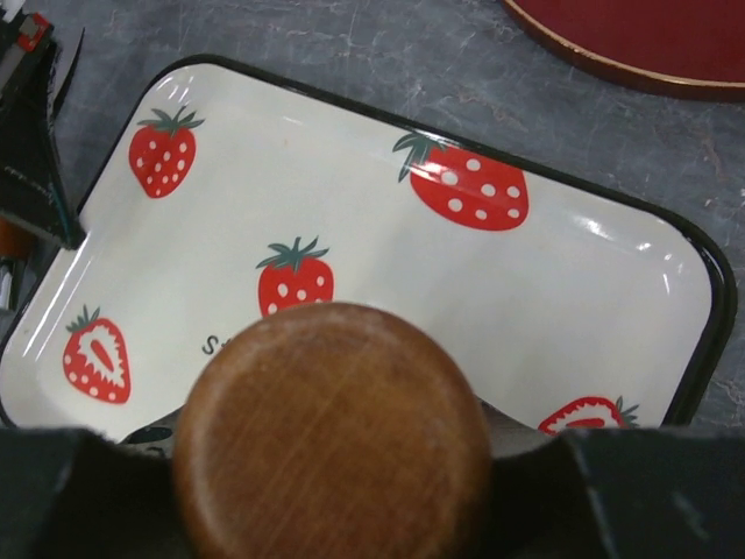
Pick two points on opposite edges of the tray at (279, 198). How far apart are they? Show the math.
True size: about 35.9 cm
Edge pixels: (78, 249), (709, 239)
Size in pixels = sqrt((709 - 78)^2 + (249 - 239)^2) = 631 px
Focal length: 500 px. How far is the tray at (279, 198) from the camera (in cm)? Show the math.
Distance = focal length * true size / size in pixels = 500 * 35.9 / 631 = 28.4 cm
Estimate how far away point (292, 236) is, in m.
0.297
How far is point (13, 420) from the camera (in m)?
0.309
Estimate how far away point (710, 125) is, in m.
0.252
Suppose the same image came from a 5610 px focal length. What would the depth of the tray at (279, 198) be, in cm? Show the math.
Distance = focal length * true size / size in pixels = 5610 * 35.9 / 631 = 319.2 cm
